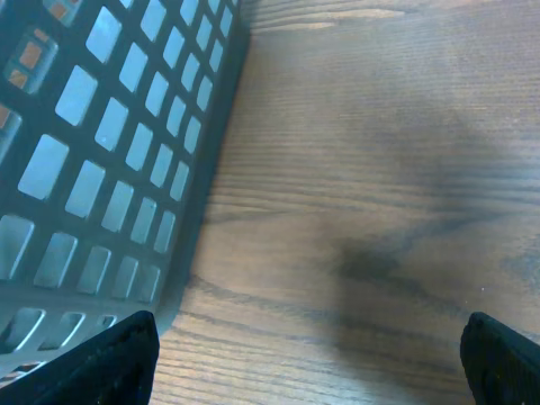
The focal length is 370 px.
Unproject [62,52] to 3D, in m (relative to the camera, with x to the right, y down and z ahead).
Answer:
(-0.084, -0.061, 0.157)

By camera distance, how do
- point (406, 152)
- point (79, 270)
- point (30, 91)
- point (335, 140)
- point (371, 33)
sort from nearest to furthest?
point (30, 91) < point (79, 270) < point (406, 152) < point (335, 140) < point (371, 33)

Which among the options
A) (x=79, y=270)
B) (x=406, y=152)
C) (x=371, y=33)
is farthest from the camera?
(x=371, y=33)

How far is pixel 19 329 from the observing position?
15.6 cm

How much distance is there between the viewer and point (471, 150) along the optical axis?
229mm

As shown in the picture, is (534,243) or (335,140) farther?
(335,140)

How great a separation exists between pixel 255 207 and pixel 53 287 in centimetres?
14.2

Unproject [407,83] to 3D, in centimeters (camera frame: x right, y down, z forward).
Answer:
(10.4, -8.9, 26.5)

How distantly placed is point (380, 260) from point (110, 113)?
173 mm

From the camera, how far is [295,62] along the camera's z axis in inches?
12.36

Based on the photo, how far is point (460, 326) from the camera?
0.19 m

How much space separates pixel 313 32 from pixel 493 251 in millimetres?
234

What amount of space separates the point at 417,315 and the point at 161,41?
8.51 inches

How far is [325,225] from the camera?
0.25m

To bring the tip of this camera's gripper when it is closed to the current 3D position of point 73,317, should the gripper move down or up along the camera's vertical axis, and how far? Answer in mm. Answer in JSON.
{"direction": "down", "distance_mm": 20}

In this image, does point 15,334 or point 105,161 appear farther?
point 105,161

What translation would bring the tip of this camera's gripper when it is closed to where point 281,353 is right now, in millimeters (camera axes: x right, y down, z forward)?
(-1, 60, 132)

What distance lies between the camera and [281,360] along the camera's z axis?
225 mm

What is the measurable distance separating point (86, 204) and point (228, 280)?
115mm

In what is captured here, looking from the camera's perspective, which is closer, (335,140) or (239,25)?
(335,140)

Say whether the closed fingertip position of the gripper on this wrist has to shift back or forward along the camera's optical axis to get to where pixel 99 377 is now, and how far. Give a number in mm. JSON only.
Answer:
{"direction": "back", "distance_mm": 20}

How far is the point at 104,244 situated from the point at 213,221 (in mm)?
107

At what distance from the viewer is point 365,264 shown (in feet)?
0.75

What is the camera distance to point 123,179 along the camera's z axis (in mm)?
192

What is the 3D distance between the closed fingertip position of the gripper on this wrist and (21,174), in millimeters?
120

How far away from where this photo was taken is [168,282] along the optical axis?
25.0cm

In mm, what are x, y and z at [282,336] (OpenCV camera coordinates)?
(9, 85, 230)
